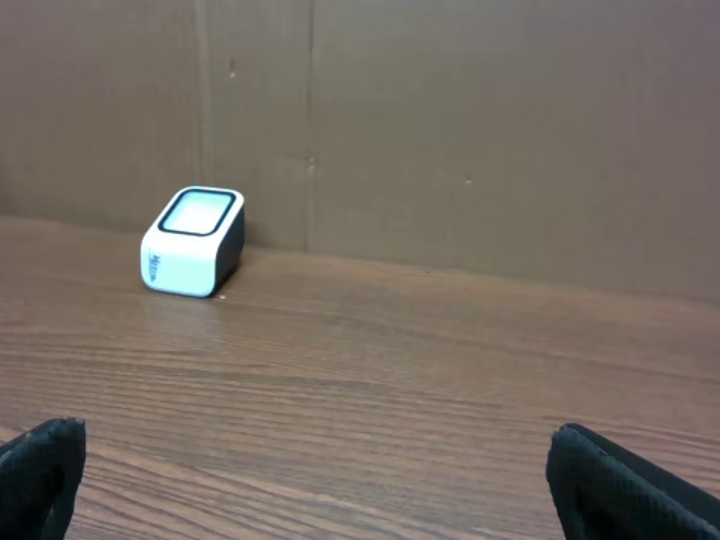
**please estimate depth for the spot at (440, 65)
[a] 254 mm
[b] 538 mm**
[b] 538 mm

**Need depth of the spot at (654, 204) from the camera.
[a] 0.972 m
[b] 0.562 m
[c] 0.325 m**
[b] 0.562 m

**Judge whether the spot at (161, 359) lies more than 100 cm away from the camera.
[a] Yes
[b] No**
[b] No

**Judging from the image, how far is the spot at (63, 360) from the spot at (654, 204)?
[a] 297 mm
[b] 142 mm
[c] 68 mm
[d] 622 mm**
[d] 622 mm

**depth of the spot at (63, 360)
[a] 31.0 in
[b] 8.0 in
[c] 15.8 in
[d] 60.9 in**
[c] 15.8 in

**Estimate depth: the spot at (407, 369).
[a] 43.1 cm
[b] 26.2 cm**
[a] 43.1 cm

